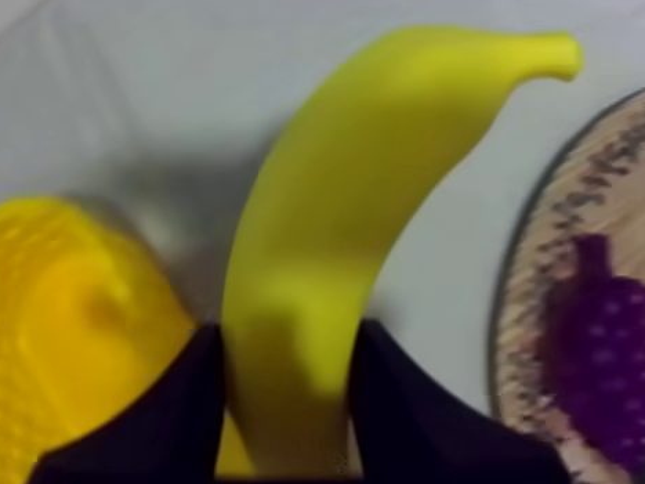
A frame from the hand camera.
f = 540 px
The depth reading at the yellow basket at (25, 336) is 324 millimeters.
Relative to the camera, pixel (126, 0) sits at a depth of 332 millimeters.
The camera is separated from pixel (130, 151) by 331 millimeters.
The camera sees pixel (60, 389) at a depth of 323 millimeters.
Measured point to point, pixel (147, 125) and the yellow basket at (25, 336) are 169 millimeters apart.
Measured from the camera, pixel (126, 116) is 332 millimeters away.
